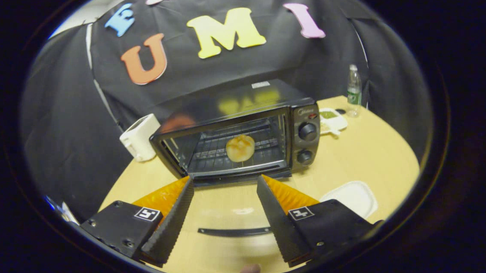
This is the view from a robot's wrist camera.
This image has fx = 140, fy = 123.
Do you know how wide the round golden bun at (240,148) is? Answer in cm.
A gripper closing on the round golden bun at (240,148) needs an opening of about 7.4 centimeters.
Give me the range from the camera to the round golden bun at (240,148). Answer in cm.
The round golden bun at (240,148) lies at roughly 33.4 centimeters from the camera.
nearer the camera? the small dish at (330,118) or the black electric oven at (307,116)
Looking at the small dish at (330,118) and the black electric oven at (307,116), what sits nearer the lens is the black electric oven.
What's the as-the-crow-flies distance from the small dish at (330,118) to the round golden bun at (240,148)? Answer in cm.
The real-world distance between the small dish at (330,118) and the round golden bun at (240,148) is approximately 36.7 centimeters.
